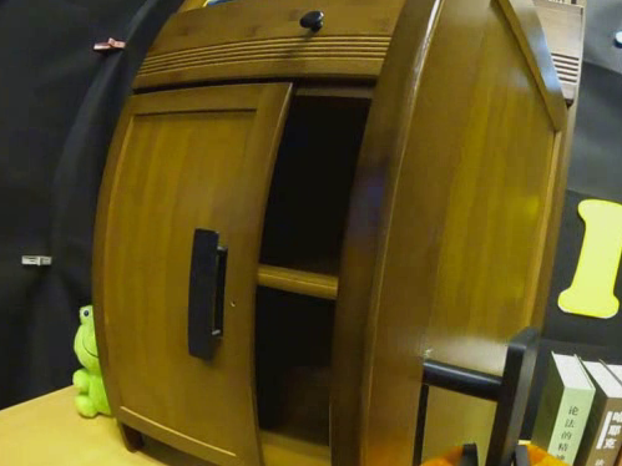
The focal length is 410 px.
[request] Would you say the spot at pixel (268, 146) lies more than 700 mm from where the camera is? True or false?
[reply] False.
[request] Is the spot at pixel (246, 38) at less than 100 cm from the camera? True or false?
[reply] True.
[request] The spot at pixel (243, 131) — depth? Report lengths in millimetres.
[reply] 425 mm, roughly.
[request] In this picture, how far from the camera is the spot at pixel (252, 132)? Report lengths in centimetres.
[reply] I'd estimate 41.9 cm.
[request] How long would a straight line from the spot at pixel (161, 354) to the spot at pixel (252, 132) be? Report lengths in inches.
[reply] Looks like 12.2 in.
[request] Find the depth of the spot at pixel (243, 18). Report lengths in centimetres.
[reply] The depth is 45.4 cm.
